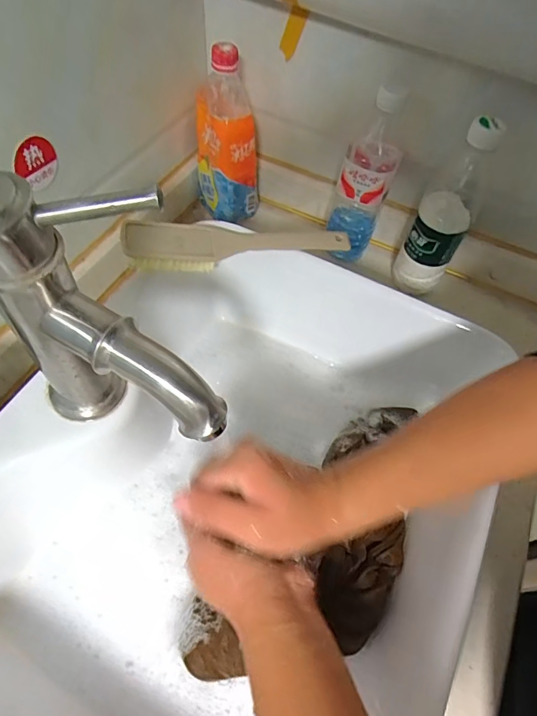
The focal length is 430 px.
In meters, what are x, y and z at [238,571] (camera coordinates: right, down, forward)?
(-0.018, 0.133, 0.271)

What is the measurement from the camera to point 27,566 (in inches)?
14.65

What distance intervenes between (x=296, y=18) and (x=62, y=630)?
0.634 m

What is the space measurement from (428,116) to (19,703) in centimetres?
67.5

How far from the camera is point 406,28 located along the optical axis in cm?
41.6

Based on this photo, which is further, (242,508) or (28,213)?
(242,508)

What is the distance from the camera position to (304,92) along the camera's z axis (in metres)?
0.537

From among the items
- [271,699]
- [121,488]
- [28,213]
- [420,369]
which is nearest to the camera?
[28,213]

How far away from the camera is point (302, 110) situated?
56.0 centimetres

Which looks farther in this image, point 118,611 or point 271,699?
point 118,611

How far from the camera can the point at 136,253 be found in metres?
0.402

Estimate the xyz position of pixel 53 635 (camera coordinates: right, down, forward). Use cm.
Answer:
(-17.3, 22.3, 34.8)

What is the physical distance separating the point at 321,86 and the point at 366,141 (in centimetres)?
8.2

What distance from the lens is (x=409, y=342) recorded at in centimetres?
45.1

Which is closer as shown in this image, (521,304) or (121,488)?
(121,488)

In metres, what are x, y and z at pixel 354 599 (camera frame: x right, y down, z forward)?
(0.064, 0.178, 0.319)

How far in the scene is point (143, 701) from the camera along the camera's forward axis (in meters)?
0.327

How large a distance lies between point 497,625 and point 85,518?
0.390m

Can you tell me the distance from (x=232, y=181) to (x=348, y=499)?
44.4 cm

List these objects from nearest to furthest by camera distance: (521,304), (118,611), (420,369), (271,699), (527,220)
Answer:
(271,699) → (118,611) → (420,369) → (527,220) → (521,304)

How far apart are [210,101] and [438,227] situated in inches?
12.26

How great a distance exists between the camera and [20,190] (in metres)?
0.197

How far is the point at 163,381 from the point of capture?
0.235m
